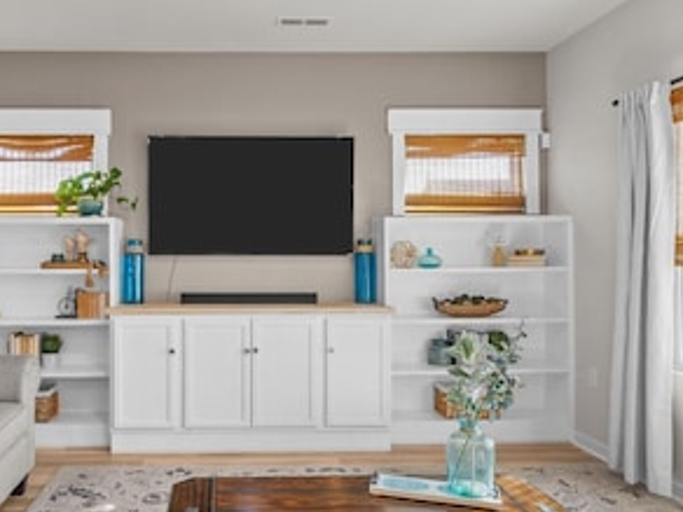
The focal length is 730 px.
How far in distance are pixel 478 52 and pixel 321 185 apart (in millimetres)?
1421

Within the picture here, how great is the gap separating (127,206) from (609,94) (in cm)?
303

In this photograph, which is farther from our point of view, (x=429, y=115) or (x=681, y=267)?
(x=429, y=115)

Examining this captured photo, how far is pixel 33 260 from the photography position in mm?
4736

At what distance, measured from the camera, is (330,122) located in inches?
199

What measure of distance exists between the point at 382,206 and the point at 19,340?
2.55 m

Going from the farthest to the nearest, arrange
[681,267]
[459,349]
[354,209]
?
[354,209], [681,267], [459,349]

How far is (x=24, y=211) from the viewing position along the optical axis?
186 inches

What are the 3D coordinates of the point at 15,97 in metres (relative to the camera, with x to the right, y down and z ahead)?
(-2.21, -1.08, 4.71)

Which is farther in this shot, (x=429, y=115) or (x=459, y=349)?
(x=429, y=115)

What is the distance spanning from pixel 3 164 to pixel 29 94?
1.66 feet

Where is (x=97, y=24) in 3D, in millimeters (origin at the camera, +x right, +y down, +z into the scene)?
(-1471, -1391, 4242)

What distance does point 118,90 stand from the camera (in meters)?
4.80

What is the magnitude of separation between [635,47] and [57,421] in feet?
13.1

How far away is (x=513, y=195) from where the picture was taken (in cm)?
527

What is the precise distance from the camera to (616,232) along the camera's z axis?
4.36 metres

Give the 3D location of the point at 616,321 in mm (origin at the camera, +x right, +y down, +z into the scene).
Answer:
(1441, 350, 4175)

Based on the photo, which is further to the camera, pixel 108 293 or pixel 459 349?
pixel 108 293

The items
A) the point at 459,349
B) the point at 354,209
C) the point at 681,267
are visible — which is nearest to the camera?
the point at 459,349

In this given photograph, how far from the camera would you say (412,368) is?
5.00 metres

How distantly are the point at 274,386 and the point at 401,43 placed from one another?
2368 millimetres

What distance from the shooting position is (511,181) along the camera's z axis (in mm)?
5255

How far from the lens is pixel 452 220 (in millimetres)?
4995
